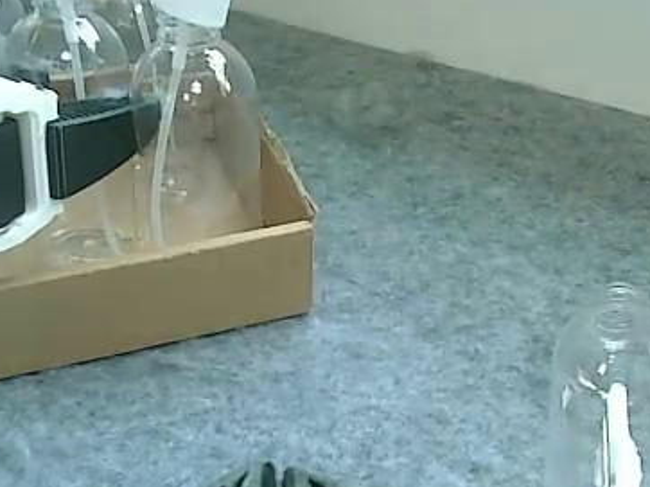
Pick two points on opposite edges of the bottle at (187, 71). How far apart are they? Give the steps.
Physical span: about 3.7 cm
Opposite edges: (134, 73), (249, 69)
Apparent span = sqrt((249 - 134)^2 + (73 - 69)^2) = 115 px
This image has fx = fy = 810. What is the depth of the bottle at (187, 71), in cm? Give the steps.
Depth = focal length * physical span / apparent span = 810 * 3.7 / 115 = 26.1 cm
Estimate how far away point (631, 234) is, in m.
0.34
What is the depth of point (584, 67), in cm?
42.6
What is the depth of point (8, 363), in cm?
27.1
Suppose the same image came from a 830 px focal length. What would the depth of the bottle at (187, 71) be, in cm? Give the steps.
Depth = focal length * physical span / apparent span = 830 * 3.7 / 115 = 26.7 cm
